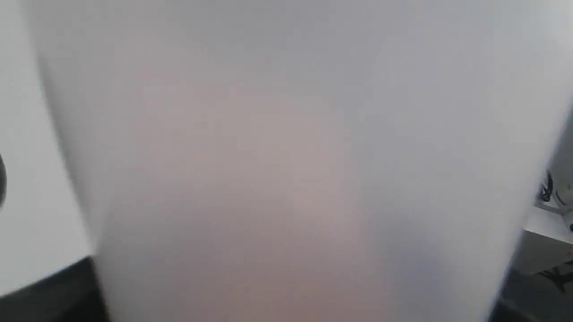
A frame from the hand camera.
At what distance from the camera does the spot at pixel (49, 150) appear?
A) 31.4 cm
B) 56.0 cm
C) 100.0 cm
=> A) 31.4 cm
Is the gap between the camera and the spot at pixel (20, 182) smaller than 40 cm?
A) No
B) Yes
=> B) Yes
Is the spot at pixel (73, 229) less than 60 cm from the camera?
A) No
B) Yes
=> B) Yes
